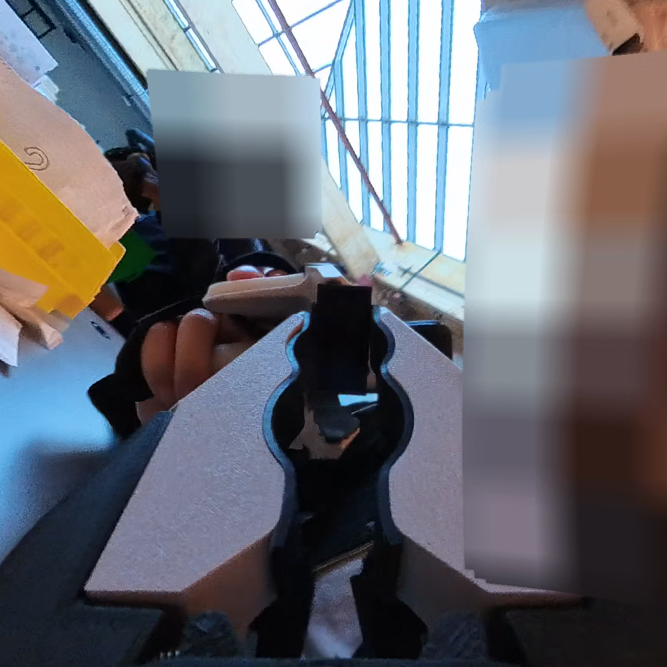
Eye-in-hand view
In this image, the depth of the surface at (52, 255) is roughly nineteen inches.
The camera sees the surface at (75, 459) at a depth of fourteen inches.
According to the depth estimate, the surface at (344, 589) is sixteen inches from the camera.
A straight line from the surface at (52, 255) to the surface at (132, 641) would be twenty inches long.
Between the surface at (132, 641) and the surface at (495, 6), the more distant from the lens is the surface at (495, 6).
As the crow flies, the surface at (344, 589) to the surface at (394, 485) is fifteen inches.
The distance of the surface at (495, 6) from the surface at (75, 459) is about one hundred ten inches.
